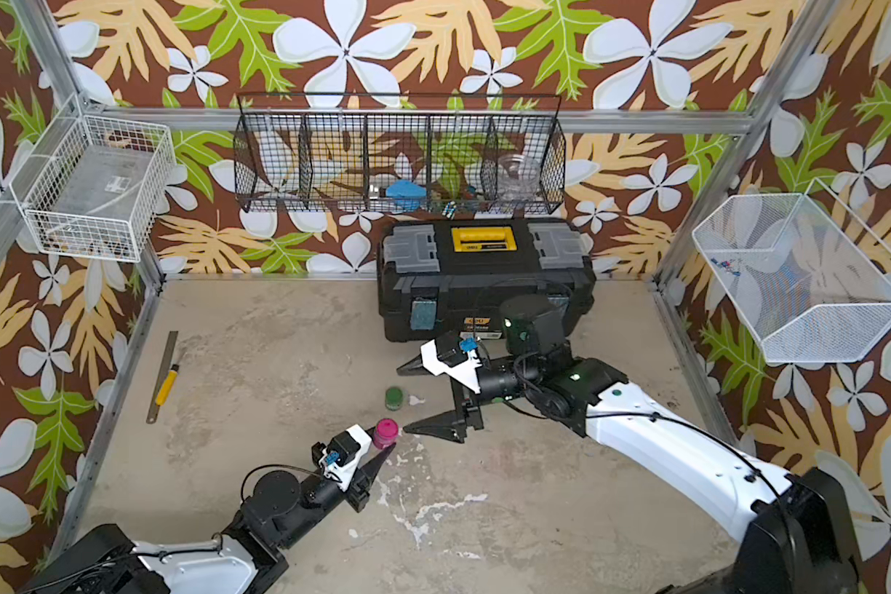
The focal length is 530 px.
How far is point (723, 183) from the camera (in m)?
1.051
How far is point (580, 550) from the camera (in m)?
0.855
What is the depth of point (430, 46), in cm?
86.1
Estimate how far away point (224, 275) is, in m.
1.279
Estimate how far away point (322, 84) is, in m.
0.915
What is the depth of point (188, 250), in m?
1.220
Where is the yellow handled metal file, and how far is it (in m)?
(170, 373), 1.056 m
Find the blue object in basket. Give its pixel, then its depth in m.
(409, 195), 0.959 m
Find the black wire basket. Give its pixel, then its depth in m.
(369, 153), 0.991 m
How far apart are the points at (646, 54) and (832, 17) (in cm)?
25.7
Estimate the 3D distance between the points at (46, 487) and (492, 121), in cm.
97.3
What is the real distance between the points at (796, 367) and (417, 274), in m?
0.644
